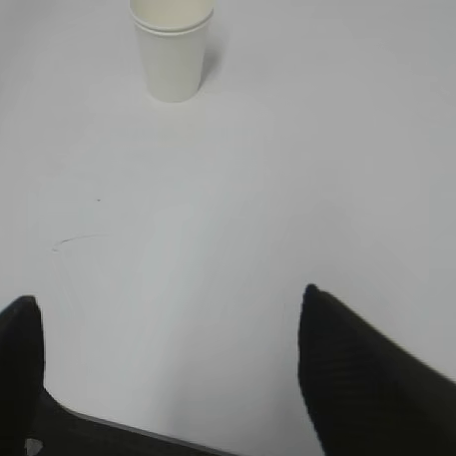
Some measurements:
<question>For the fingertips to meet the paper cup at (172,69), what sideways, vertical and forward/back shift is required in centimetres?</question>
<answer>0.8 centimeters to the right, 1.5 centimeters up, 35.9 centimeters forward</answer>
